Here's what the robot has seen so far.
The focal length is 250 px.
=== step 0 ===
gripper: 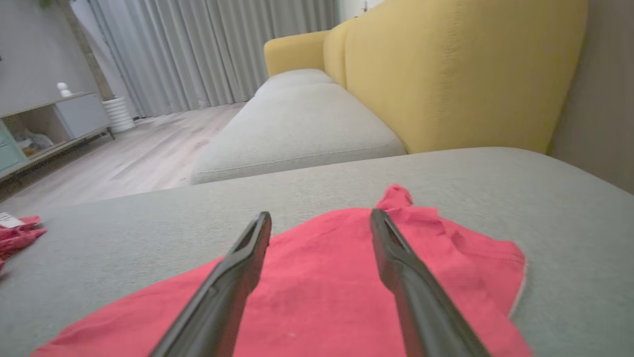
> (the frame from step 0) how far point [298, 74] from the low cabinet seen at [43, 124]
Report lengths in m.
roughly 2.26 m
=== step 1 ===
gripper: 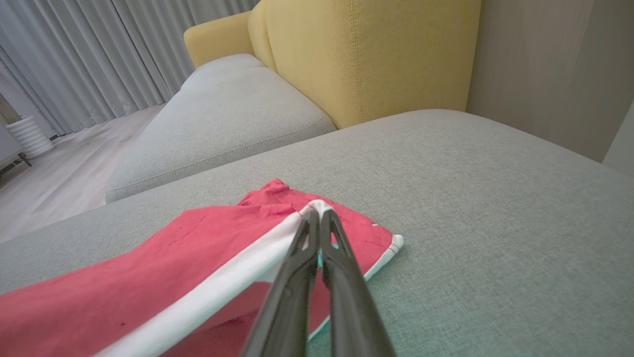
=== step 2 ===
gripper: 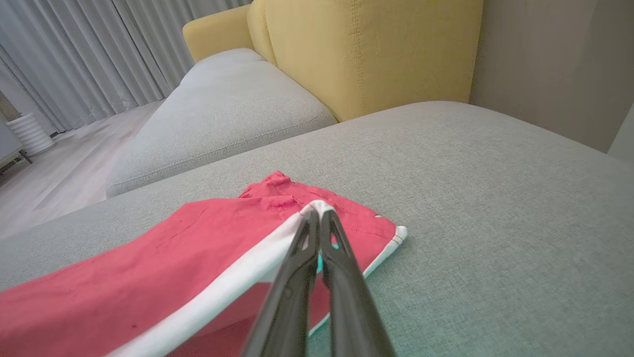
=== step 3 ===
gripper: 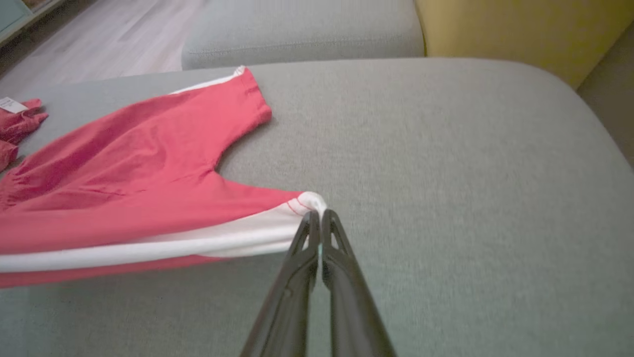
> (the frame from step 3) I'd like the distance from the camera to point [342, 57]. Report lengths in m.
roughly 0.53 m
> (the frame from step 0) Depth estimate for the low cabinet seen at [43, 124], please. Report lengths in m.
roughly 2.06 m
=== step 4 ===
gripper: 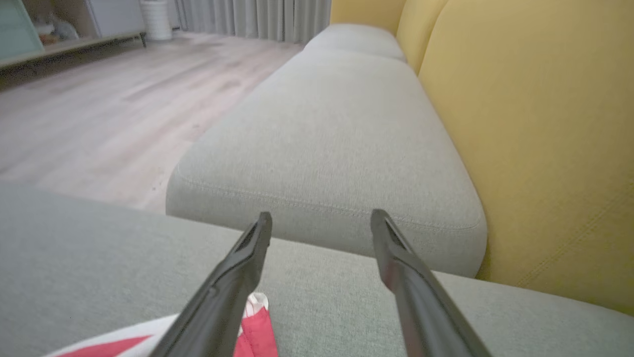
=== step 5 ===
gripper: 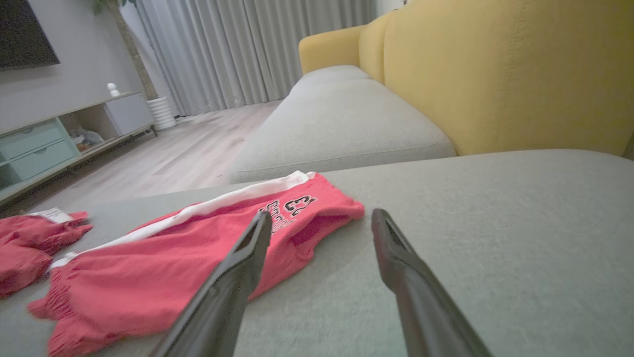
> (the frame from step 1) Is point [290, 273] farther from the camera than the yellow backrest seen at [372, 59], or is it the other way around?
the yellow backrest seen at [372, 59]
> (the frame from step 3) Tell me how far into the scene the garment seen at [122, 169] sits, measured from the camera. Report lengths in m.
roughly 0.28 m
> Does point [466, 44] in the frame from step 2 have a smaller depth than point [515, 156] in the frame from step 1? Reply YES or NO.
NO
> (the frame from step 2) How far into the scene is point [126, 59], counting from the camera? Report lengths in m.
roughly 2.99 m
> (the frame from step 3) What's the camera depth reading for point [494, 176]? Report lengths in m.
roughly 0.26 m
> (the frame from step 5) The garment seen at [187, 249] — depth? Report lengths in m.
roughly 0.24 m
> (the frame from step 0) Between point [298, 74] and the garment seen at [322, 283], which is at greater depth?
point [298, 74]
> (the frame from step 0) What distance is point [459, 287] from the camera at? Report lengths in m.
roughly 0.17 m
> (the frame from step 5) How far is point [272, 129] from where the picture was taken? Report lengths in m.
roughly 0.76 m
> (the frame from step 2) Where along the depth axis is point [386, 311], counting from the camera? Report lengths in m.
roughly 0.15 m
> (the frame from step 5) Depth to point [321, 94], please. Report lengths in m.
roughly 1.11 m
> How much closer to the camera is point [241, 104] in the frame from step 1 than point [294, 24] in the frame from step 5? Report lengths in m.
2.58 m
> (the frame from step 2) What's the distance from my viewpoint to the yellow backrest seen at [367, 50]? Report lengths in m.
roughly 0.49 m
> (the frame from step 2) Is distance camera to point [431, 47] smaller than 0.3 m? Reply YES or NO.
NO
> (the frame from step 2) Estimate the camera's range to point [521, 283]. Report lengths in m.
roughly 0.14 m
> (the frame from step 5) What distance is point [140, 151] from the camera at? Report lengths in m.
roughly 2.40 m
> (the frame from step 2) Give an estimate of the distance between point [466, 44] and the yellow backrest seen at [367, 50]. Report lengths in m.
roughly 0.22 m
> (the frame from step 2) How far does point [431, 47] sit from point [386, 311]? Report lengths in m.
roughly 0.53 m
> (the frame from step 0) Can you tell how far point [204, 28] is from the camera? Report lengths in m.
roughly 3.24 m
